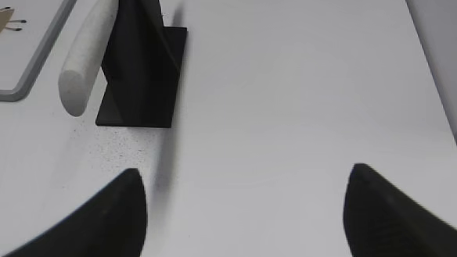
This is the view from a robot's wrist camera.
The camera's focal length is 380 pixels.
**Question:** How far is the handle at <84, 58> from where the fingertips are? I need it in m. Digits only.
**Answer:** 0.189

